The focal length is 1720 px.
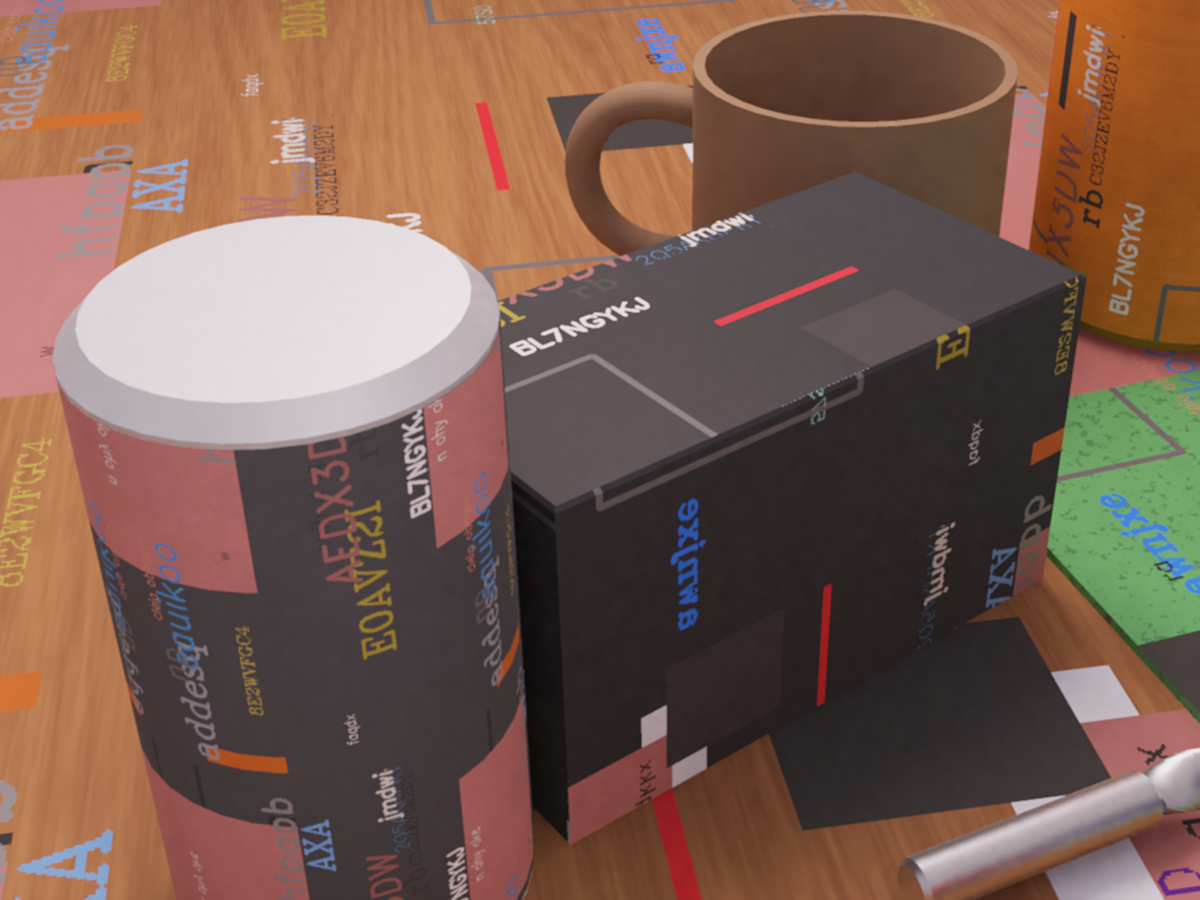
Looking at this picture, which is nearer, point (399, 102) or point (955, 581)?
point (955, 581)

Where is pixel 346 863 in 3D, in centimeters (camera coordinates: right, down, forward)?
(-4.0, 6.6, 27.4)

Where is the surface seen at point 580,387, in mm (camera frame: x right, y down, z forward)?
(-4, -12, 316)

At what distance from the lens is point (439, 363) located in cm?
24.2

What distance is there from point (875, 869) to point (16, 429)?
0.262 metres

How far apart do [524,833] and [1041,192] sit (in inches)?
10.35

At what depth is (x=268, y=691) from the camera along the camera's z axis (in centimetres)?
25.4

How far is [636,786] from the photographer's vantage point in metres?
0.331

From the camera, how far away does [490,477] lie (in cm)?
25.9

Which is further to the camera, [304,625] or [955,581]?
[955,581]

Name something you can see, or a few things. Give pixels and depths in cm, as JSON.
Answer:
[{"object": "box", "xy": [768, 474], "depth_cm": 31.4}]

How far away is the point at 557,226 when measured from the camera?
1.813 feet

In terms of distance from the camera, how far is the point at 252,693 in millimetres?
254

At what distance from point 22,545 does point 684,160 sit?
27.6 cm

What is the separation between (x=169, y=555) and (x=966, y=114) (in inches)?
9.84

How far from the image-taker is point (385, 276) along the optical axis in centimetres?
26.1

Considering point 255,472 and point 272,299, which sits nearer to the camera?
point 255,472

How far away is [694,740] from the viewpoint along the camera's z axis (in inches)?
13.22
